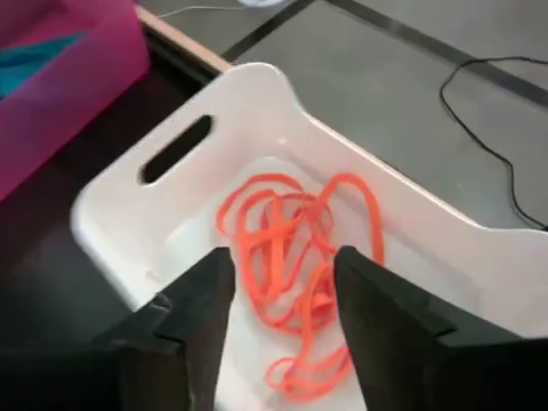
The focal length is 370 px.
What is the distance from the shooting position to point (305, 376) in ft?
0.657

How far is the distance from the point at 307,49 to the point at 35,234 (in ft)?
4.762

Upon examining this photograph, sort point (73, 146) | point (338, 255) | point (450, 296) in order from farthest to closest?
point (73, 146)
point (450, 296)
point (338, 255)

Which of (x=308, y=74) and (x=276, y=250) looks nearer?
(x=276, y=250)

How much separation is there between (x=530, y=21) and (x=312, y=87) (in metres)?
0.882

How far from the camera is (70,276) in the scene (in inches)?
9.74

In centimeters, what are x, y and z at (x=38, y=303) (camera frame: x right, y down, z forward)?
(-15.9, 6.6, 24.1)

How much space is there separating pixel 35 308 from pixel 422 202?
0.816 ft

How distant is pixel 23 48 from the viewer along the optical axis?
0.344 metres

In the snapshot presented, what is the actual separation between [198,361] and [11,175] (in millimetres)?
286

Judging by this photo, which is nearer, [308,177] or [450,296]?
[450,296]

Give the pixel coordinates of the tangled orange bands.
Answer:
[296, 263]

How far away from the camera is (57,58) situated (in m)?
0.252

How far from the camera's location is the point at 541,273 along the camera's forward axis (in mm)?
150

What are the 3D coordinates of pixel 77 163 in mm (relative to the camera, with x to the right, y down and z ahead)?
(-160, -34, 292)

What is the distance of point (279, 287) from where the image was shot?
220 mm

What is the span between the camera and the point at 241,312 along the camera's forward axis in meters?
0.222

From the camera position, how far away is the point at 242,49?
1563 mm
